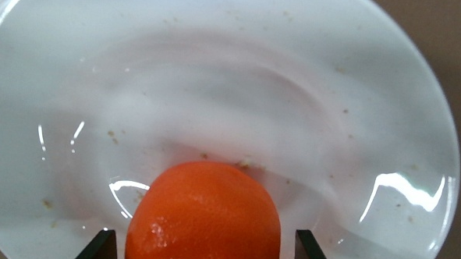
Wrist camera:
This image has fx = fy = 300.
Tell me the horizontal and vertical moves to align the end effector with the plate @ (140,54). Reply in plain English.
3 centimeters left and 9 centimeters up.
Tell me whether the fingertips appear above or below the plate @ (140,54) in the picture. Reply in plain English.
The fingertips appear below the plate @ (140,54) in the picture.
